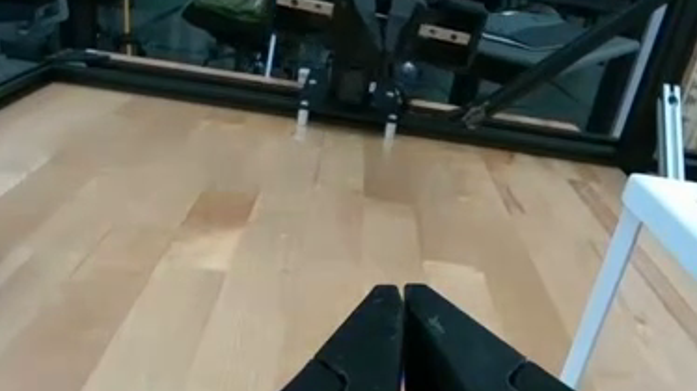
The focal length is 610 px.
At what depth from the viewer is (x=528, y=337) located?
40.6 centimetres

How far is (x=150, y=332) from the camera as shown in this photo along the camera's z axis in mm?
350

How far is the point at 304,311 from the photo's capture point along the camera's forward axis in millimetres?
394

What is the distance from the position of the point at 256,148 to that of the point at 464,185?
226mm

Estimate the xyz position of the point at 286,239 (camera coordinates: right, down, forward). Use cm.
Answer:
(-4.9, 3.5, 47.6)

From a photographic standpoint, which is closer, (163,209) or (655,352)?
(655,352)

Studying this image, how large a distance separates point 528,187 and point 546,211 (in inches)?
2.34

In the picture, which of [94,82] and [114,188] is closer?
[114,188]

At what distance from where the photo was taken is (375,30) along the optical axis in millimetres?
504

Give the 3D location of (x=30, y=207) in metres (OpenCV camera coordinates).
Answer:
(-0.244, 0.009, 0.458)

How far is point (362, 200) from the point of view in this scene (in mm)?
566

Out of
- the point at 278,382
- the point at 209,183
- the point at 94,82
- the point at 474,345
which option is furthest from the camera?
the point at 94,82

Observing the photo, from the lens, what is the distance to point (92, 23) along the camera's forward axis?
2.173m

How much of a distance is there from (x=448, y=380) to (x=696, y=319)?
0.474 m

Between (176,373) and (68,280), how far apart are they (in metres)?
0.113

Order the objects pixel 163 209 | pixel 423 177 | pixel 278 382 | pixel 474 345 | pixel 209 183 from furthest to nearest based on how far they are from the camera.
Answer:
pixel 423 177 > pixel 209 183 > pixel 163 209 > pixel 278 382 > pixel 474 345

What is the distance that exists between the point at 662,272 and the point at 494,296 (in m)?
0.184

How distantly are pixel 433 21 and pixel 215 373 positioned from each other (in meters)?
0.353

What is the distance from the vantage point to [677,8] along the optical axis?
69.6 cm

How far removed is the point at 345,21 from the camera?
20.38 inches

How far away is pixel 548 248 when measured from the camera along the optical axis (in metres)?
0.536

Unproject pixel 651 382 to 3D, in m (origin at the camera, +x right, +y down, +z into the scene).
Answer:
(0.193, 0.120, 0.383)

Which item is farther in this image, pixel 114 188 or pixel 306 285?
pixel 114 188
